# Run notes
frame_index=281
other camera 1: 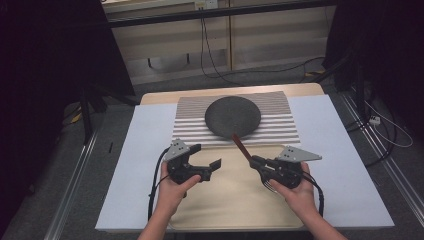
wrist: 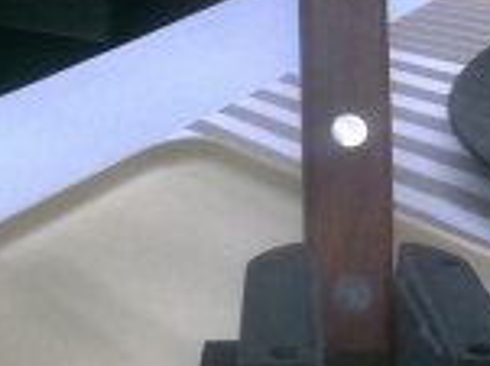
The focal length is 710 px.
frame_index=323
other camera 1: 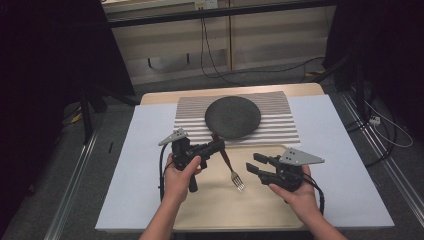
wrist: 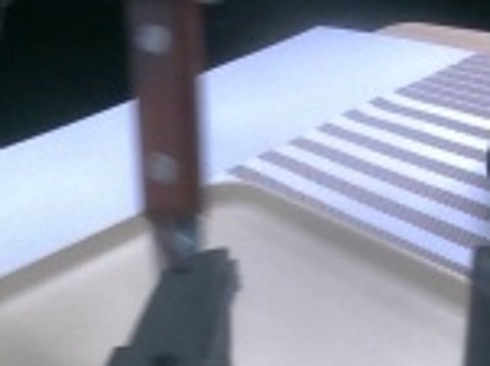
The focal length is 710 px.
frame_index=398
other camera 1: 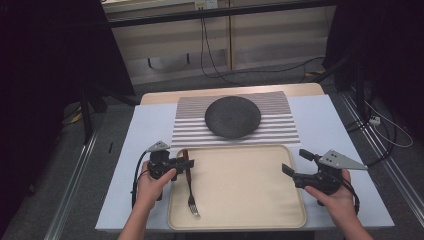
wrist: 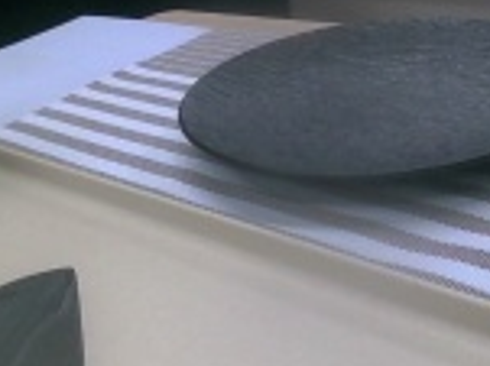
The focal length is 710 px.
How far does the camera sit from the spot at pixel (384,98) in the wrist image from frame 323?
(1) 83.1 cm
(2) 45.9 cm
2
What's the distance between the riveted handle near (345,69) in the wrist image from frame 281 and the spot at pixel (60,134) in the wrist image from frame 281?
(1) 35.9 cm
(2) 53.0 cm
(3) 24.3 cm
1
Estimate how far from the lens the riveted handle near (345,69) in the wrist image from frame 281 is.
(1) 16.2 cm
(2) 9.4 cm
2
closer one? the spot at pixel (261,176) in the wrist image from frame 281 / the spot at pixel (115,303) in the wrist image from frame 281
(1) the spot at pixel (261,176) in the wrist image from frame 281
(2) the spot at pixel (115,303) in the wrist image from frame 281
2
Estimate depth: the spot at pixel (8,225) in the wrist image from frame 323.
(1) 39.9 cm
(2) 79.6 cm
1
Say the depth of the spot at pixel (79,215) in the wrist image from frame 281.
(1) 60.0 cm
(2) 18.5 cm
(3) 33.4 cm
3
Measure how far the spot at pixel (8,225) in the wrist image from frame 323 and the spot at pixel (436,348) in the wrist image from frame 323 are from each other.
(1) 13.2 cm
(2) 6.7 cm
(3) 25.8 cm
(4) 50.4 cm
3
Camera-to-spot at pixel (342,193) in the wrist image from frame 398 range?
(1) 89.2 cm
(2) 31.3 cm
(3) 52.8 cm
2
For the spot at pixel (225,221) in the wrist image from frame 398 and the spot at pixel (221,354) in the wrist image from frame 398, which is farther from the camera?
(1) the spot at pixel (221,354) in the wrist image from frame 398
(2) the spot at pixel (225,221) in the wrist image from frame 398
2
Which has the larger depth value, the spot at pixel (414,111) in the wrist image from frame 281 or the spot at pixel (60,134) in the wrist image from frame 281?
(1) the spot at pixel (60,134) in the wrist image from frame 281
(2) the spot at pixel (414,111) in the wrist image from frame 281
1
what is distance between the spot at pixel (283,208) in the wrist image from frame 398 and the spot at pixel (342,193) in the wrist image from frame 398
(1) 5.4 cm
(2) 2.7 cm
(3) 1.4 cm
2
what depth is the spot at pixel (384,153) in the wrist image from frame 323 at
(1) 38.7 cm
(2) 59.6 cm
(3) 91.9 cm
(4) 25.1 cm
1
